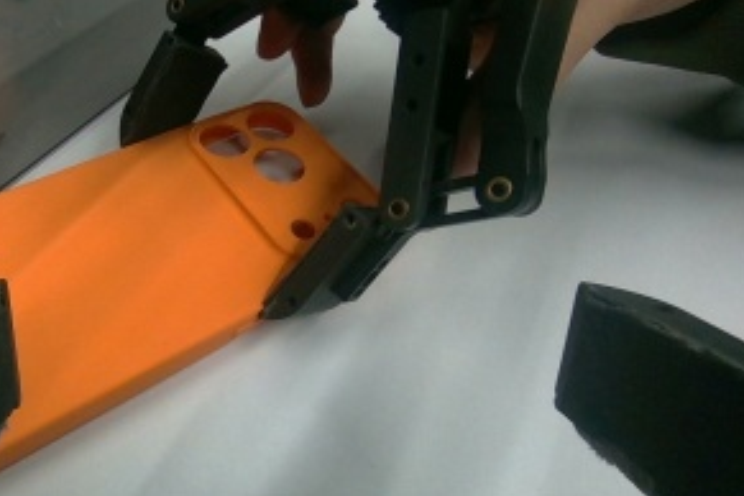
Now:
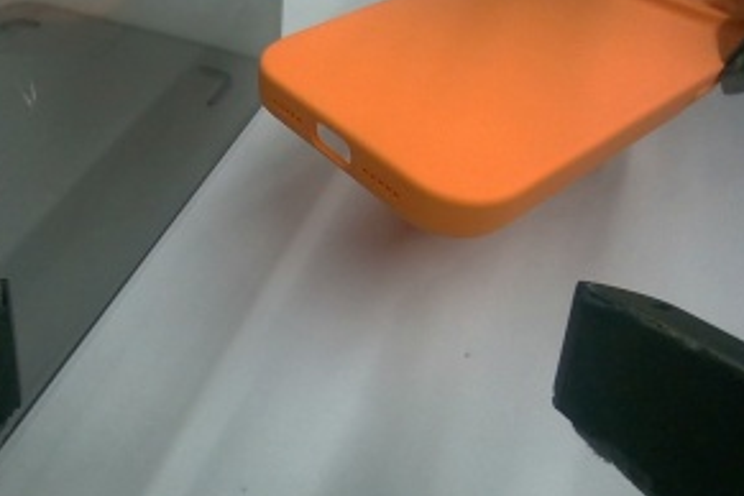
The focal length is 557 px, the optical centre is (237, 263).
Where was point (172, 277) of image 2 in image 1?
hidden
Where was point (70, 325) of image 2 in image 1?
[95, 103]
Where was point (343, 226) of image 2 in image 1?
hidden
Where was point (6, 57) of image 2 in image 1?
out of view
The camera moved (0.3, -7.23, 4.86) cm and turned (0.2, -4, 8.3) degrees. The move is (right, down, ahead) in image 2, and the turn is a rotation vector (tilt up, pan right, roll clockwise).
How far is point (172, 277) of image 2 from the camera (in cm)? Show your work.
In image 1: hidden, so can't triangulate
Depth by eye ≈ 18.0 cm
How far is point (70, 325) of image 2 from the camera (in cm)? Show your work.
In image 1: (95, 103)
Lens distortion: small
With the camera's turn undone = (95, 103) rotated by (-0.2, 4, -8.3) degrees = (115, 127)
Shift in y = 127 - 325 = -198 px
Pixels from centre = 127 - 263 = -136 px
Depth = (focal length * move down - pixels from centre * move ahead) / shift = (557 * (-7.23) - (-136) * 4.86) / (-198) = (-4027.11 - (-660.96)) / (-198) = -3366.15 / (-198) = 17.0 cm
